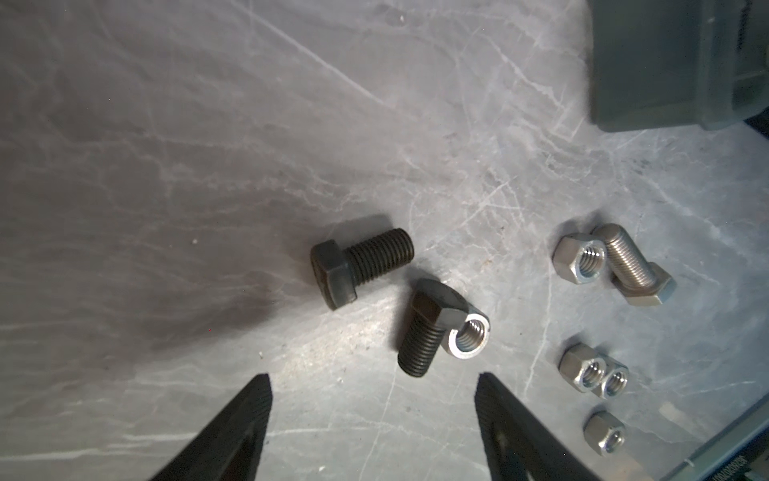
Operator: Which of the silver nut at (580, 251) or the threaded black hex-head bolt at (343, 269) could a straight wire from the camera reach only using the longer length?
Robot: the silver nut
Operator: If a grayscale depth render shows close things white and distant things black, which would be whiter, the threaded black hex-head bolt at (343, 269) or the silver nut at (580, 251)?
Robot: the threaded black hex-head bolt
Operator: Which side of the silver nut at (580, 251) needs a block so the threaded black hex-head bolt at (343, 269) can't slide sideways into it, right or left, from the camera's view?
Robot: left
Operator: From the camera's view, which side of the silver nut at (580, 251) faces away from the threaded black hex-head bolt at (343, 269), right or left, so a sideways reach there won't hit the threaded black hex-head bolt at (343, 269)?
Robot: right
